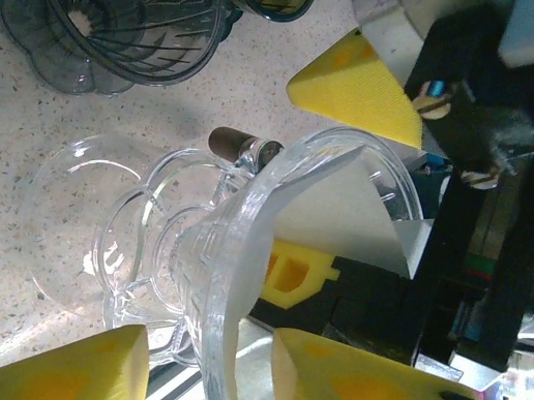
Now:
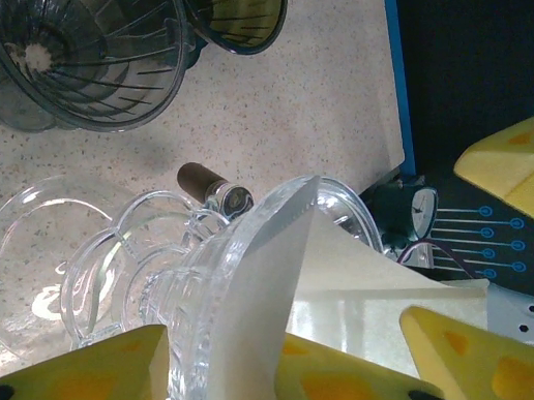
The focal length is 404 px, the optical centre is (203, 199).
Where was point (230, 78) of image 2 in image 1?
[260, 54]
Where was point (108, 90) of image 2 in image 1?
[146, 51]
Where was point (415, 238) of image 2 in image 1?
hidden
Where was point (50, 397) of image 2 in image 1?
on the gripper
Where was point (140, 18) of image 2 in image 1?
out of view
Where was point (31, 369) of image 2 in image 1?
on the gripper
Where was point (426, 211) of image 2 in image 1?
hidden
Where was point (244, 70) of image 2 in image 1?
[274, 48]
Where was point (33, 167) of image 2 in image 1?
[72, 130]
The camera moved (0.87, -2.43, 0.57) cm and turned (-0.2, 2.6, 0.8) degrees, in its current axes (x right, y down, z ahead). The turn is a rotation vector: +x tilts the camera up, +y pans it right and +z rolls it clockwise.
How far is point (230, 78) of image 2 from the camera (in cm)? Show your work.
In image 1: (260, 54)
Lens distortion: small
Corrected for the turn = (260, 54) rotated by (0.2, -2.6, -0.8) degrees = (239, 53)
Disparity in y = 53 − 78 = -25 px
Pixels from centre = 53 − 199 = -146 px
Depth = (focal length × move down − pixels from centre × move ahead) ÷ disparity = (404 × (-2.43) − (-146) × 0.57) ÷ (-25) = (-981.72 − (-83.22)) ÷ (-25) = -898.5 ÷ (-25) = 35.9 cm
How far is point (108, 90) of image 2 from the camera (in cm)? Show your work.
In image 1: (146, 51)
Lens distortion: small
Corrected for the turn = (146, 51) rotated by (0.2, -2.6, -0.8) degrees = (125, 49)
Disparity in y = 49 − 90 = -41 px
Pixels from centre = 49 − 199 = -150 px
Depth = (focal length × move down − pixels from centre × move ahead) ÷ disparity = (404 × (-2.43) − (-150) × 0.57) ÷ (-41) = (-981.72 − (-85.5)) ÷ (-41) = -896.22 ÷ (-41) = 21.9 cm
